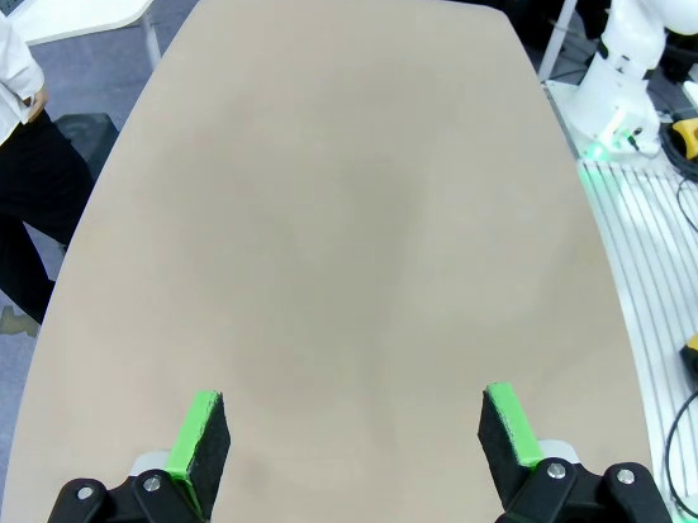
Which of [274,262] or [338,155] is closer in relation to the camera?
[274,262]

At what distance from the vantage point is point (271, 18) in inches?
28.13

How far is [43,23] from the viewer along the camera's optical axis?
0.770 metres

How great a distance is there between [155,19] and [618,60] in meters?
2.651

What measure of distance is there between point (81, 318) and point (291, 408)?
228 mm

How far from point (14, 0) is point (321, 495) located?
133.3 centimetres

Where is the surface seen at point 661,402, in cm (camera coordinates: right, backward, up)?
(43.1, -50.9, -19.1)

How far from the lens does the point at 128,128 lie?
0.550m

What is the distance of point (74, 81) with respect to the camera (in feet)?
6.845

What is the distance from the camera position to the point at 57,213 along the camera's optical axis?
2.614ft

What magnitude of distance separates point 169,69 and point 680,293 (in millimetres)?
882

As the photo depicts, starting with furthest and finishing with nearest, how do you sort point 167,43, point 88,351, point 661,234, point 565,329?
point 167,43 → point 661,234 → point 565,329 → point 88,351

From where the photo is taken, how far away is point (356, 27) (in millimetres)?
700

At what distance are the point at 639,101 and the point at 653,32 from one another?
0.486ft

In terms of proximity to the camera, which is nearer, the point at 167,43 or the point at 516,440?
the point at 516,440

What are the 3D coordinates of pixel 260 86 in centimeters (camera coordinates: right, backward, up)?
(-12.2, -59.7, 24.2)

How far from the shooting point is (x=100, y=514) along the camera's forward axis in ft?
0.246

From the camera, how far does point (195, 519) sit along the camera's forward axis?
0.246 ft

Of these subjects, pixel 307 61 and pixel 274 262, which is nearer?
pixel 274 262

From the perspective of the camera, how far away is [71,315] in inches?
15.64

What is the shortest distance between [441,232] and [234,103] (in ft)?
1.064

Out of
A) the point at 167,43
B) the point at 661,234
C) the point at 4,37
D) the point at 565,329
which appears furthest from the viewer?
the point at 167,43

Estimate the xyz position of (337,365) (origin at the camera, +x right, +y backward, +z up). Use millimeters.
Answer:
(-10, -386, -89)
